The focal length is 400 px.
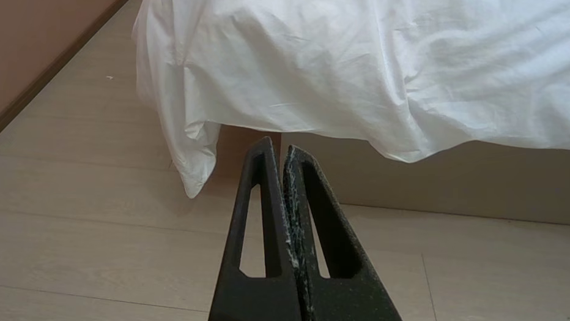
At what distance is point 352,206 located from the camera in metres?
0.991

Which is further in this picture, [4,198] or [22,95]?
[22,95]

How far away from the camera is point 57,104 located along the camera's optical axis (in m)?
1.265

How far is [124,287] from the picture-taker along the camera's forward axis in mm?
789

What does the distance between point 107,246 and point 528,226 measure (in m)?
0.984

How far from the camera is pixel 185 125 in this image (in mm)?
678

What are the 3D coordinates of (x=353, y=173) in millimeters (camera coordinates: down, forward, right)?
(31, 926, 154)

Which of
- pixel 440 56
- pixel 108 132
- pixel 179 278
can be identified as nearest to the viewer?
pixel 440 56

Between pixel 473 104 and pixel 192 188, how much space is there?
20.85 inches

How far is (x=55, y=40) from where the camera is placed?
1.399 meters

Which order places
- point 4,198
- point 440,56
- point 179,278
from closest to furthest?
point 440,56, point 179,278, point 4,198

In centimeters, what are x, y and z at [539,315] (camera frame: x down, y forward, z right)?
(30.7, 81.2, 50.1)

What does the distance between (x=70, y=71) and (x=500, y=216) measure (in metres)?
1.451

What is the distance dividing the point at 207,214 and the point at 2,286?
457 millimetres

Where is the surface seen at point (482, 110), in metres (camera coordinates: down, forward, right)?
(-0.074, 0.620, 0.294)

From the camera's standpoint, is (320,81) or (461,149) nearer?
(320,81)

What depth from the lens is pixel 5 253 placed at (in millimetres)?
827

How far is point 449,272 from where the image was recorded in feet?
2.853

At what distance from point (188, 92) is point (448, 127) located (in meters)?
0.415

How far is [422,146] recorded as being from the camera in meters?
0.657

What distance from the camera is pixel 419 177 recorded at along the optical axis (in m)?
0.919

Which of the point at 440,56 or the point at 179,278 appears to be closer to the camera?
the point at 440,56

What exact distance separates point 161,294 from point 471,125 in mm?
644
